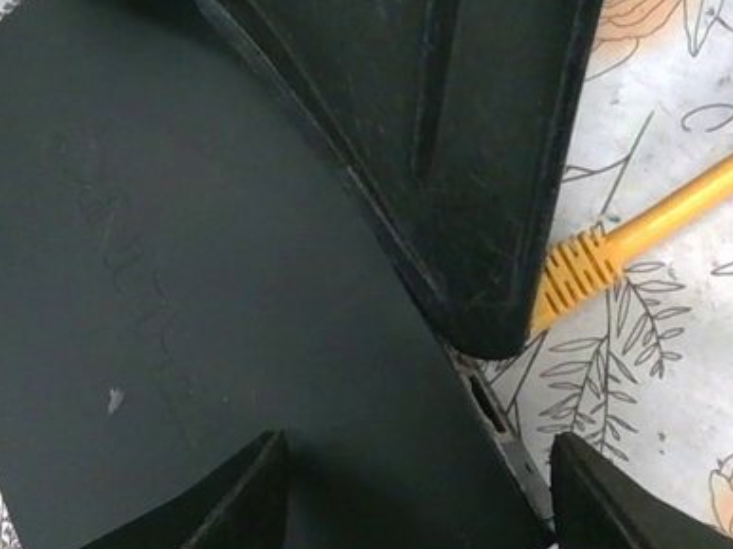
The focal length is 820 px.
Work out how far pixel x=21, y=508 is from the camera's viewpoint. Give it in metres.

0.174 metres

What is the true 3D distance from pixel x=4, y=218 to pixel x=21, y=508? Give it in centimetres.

6.3 centimetres

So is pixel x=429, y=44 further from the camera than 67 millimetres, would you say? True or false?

true

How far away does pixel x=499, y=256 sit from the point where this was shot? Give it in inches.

5.3 inches

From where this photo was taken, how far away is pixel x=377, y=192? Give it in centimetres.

13.9 centimetres

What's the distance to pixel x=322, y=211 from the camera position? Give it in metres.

0.159 metres

